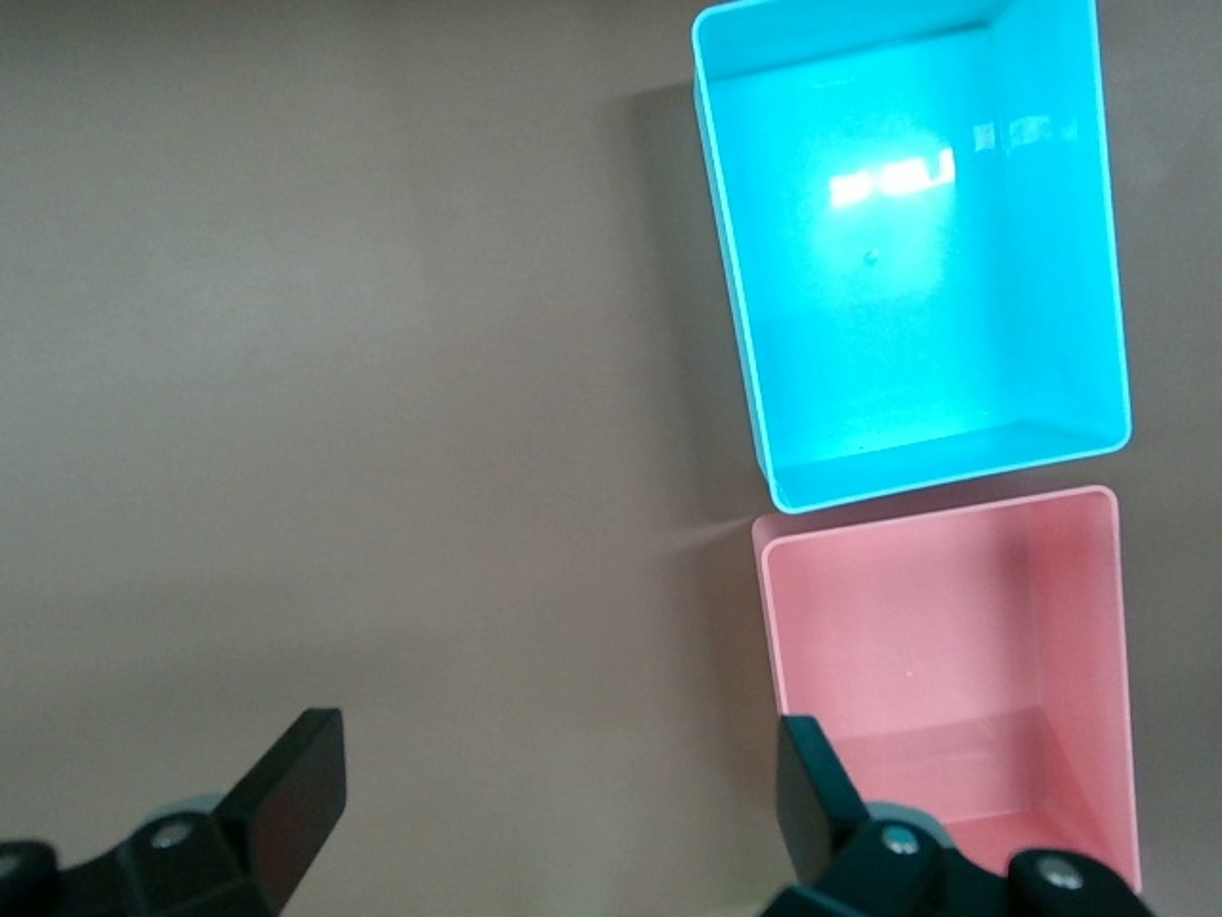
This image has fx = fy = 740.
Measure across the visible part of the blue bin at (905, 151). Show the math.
Real size ≈ 23.2 cm
Edge pixels: (723, 260), (1111, 226)
Apparent size = sqrt((1111 - 723)^2 + (260 - 226)^2) = 389 px
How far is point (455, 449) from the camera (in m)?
0.583
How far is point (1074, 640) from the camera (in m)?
0.561
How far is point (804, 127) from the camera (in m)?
0.540
